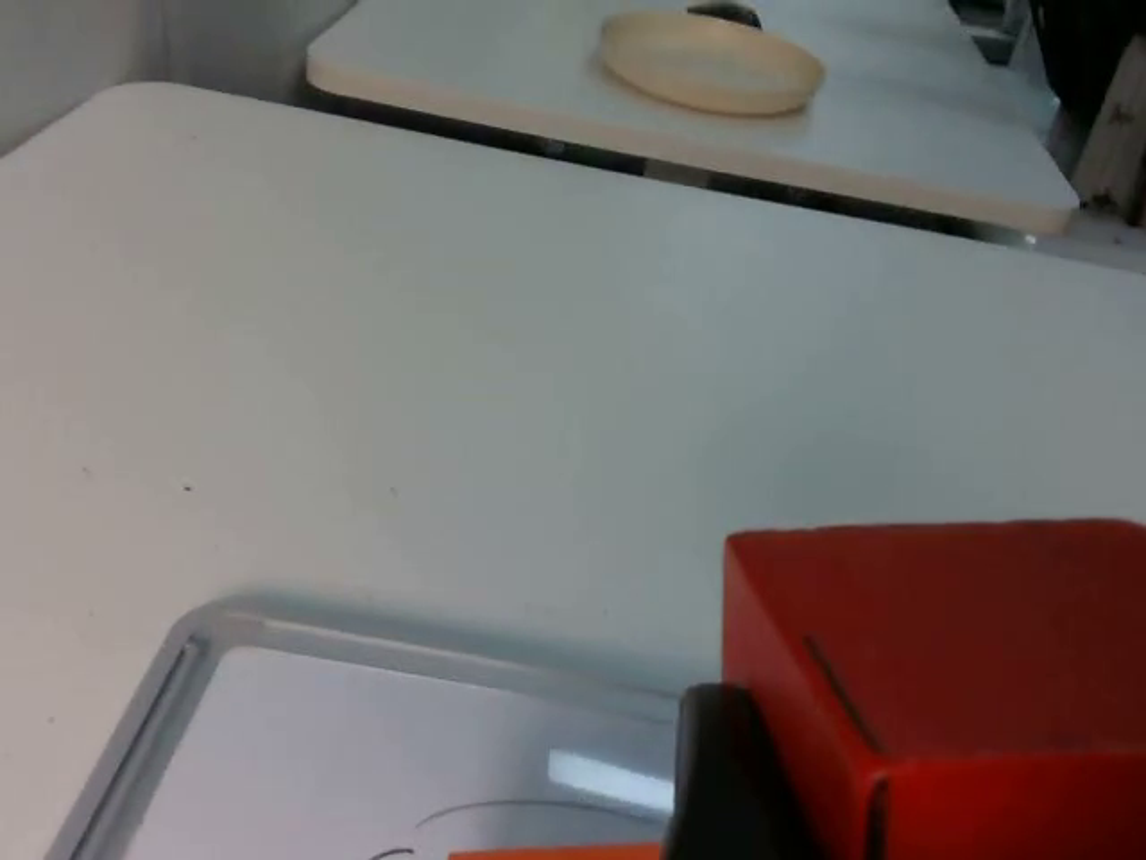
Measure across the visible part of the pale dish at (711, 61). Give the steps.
True span: about 18.7 cm
Edge pixels: (601, 40), (817, 88)
Span in the image = sqrt((817 - 601)^2 + (88 - 40)^2) = 221 px
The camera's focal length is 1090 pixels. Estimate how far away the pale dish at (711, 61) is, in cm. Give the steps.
Depth = focal length * true span / span in the image = 1090 * 18.7 / 221 = 92.2 cm
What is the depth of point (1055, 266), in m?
0.676
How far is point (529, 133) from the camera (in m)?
0.836
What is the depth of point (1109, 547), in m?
0.111
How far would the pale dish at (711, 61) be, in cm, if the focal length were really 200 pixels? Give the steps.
Depth = focal length * true span / span in the image = 200 * 18.7 / 221 = 16.9 cm
